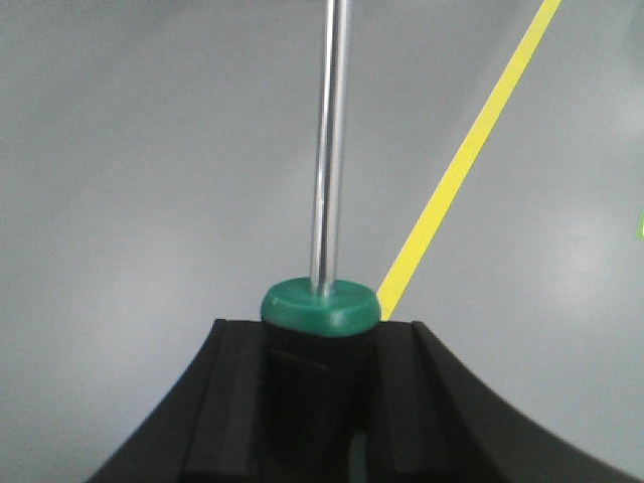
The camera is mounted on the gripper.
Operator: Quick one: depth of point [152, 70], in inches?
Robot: Roughly 67.1 inches.
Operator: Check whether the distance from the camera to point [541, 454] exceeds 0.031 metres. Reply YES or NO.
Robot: YES
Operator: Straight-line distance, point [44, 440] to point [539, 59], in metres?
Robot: About 1.801 metres apart.
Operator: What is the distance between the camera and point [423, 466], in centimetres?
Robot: Estimated at 7.8 centimetres.
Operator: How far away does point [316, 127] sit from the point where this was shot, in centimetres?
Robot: Roughly 122.0 centimetres from the viewpoint.
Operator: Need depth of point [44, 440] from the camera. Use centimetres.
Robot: That's 108.0 centimetres.
